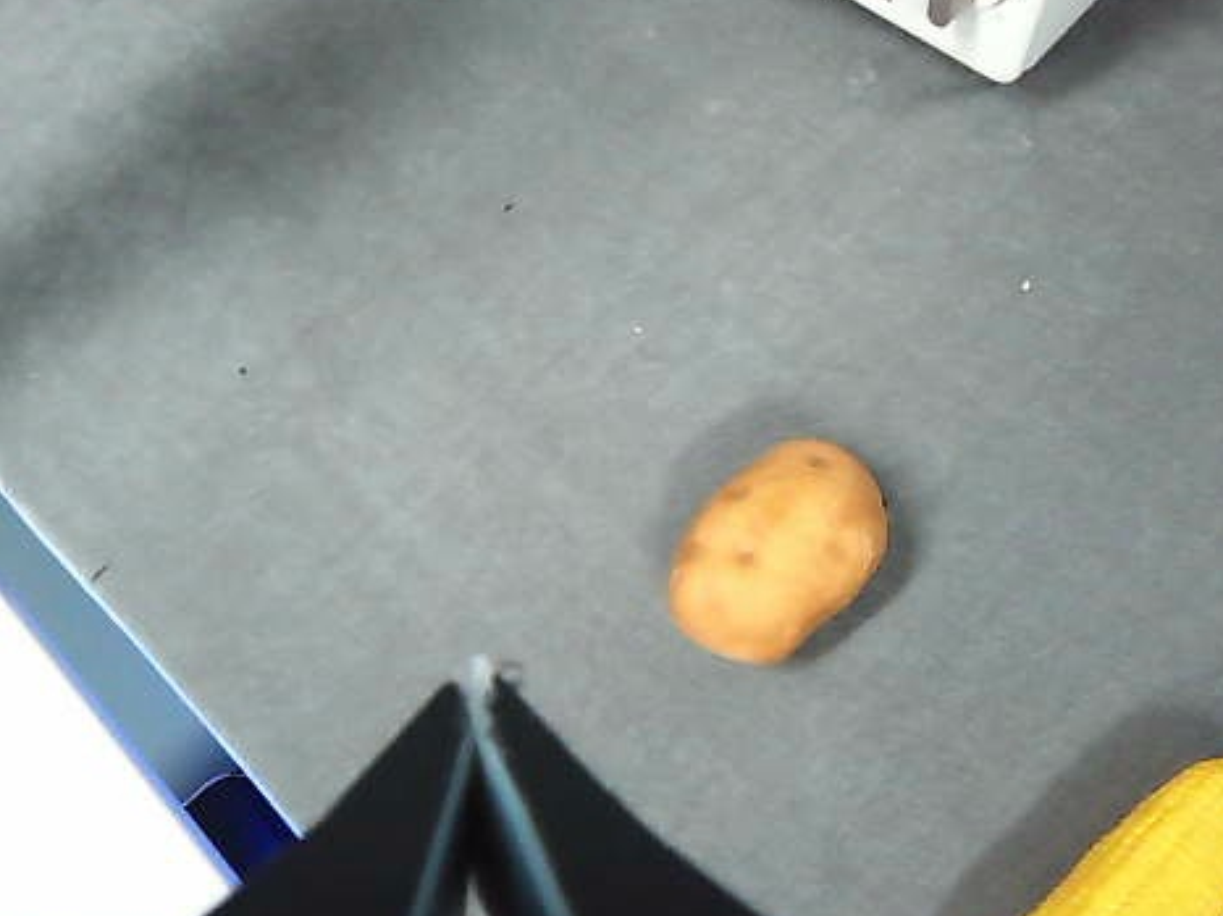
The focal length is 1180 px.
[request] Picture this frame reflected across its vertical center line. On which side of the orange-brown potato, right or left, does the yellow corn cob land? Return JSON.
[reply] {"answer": "left"}
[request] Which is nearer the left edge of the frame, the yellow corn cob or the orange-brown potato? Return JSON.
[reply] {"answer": "the orange-brown potato"}
